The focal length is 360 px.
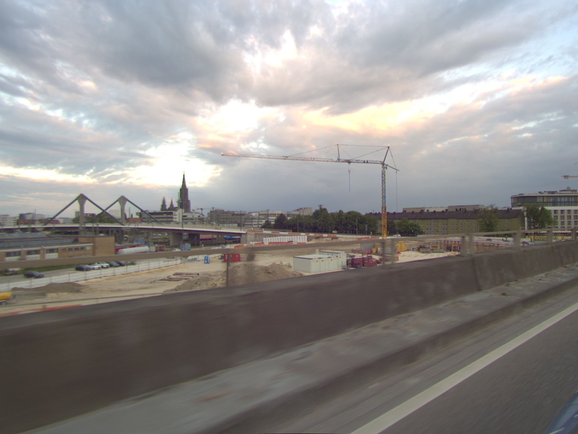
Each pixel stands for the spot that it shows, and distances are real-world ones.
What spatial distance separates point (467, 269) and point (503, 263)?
4.85 ft

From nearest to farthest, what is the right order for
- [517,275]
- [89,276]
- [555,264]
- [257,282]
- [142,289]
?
1. [517,275]
2. [555,264]
3. [257,282]
4. [142,289]
5. [89,276]

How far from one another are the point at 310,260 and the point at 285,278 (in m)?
23.3

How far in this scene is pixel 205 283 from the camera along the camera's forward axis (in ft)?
153

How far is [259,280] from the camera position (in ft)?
154

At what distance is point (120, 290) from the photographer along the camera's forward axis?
5809 cm

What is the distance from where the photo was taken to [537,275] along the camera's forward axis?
7.56 m

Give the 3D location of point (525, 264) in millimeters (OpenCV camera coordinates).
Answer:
(5048, 987, 7498)

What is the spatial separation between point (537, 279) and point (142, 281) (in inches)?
3116

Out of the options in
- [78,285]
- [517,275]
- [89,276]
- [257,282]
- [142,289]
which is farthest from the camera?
[89,276]

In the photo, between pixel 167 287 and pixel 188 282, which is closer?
pixel 188 282

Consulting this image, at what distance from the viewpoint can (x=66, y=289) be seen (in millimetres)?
63497

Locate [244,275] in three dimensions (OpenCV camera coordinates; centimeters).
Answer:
(-590, 746, 4808)

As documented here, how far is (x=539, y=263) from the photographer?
798 cm

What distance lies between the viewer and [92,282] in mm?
76775

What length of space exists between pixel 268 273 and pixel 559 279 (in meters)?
43.0

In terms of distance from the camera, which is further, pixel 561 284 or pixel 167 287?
pixel 167 287

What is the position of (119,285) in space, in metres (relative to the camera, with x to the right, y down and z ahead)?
(-33.45, 13.02, 71.99)

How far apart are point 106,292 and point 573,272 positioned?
61508 mm

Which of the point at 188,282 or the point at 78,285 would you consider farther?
the point at 78,285

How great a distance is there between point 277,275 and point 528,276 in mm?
42147

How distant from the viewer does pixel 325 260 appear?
73.1 m

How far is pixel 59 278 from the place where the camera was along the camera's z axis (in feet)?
255
